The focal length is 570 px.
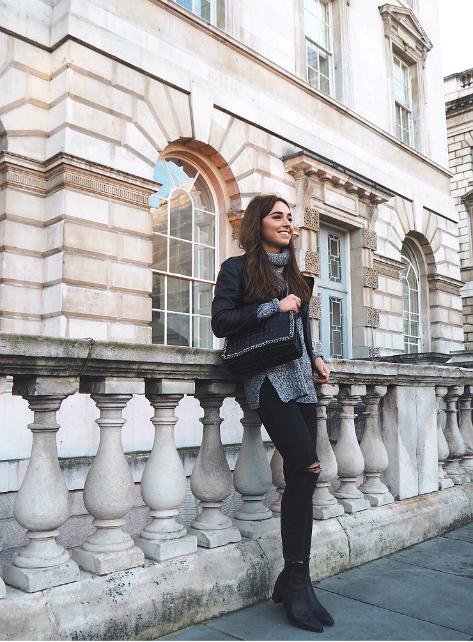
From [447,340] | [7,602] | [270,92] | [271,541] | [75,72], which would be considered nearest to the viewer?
[7,602]

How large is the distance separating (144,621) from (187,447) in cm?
509

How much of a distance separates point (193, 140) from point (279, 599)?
24.7 feet

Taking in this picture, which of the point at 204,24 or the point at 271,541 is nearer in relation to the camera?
the point at 271,541

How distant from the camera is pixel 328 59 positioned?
12531 millimetres

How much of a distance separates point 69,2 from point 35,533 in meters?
7.21

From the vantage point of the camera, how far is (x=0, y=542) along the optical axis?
447 cm

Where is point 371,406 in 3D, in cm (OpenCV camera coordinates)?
(95, 60, 404)

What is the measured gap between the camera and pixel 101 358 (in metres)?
2.42

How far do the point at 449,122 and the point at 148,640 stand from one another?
25.9 meters

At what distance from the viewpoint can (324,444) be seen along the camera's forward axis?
139 inches

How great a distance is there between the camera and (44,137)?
7473 millimetres

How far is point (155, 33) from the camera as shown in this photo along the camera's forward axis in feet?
27.7

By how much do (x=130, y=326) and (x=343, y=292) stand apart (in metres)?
6.10

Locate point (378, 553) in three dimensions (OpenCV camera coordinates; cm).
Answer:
(91, 149, 367)

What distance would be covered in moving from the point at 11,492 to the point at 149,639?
12.5ft

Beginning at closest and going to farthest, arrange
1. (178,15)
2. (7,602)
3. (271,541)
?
(7,602), (271,541), (178,15)

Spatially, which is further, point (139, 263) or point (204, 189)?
point (204, 189)

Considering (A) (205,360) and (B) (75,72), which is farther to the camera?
(B) (75,72)

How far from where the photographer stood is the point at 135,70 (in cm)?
812

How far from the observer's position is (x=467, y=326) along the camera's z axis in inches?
933

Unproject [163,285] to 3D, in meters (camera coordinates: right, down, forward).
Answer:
(-1.10, -0.53, 8.72)

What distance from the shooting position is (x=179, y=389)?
274 cm
